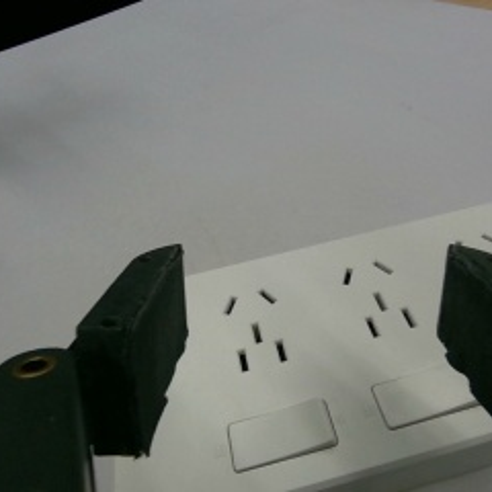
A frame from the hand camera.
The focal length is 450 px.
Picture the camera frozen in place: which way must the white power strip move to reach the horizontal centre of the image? left
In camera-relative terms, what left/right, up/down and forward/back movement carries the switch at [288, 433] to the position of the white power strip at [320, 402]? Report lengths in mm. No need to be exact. right by 10 millimetres, up by 7 millimetres, forward by 5 millimetres
